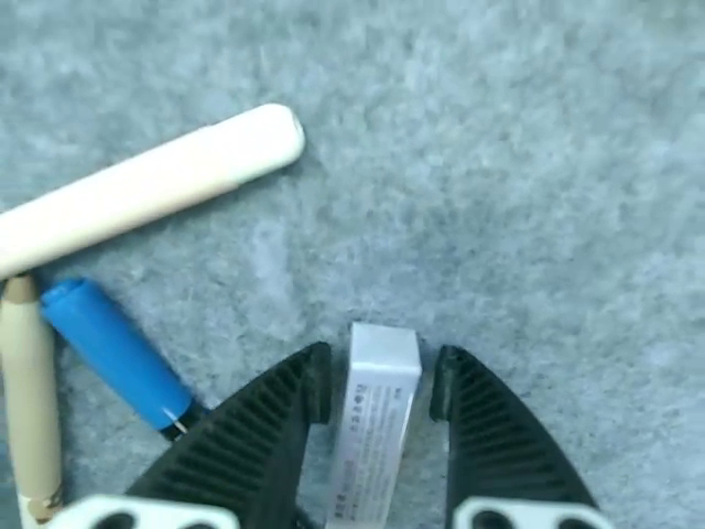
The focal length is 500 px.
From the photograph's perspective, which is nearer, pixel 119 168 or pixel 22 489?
pixel 119 168

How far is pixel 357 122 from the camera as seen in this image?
9.7 centimetres

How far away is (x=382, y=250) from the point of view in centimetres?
10.9

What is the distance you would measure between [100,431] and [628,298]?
0.139 meters

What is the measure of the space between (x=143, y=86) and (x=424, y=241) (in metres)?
0.064

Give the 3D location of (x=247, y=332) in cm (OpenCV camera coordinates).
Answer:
(-2.9, 1.6, 11.9)

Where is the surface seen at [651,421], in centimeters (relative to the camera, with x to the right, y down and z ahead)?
(7.5, 4.1, 13.0)

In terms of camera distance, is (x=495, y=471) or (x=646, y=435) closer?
(x=495, y=471)

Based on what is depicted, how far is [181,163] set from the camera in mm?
94

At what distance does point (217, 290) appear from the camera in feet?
0.376

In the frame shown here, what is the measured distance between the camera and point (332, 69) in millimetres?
93

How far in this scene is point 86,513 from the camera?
0.226 feet

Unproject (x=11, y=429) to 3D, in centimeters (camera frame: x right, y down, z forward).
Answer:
(-9.0, 4.2, 12.5)

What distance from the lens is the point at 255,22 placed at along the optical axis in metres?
0.090

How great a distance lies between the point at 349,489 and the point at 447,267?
6.0 centimetres

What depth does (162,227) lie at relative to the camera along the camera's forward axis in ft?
0.353

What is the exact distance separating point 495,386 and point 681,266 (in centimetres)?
4.9

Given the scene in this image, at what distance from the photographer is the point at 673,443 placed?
134 mm

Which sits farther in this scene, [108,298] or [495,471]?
[108,298]

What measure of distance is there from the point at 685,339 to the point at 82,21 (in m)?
0.145

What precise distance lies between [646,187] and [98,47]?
0.360 ft
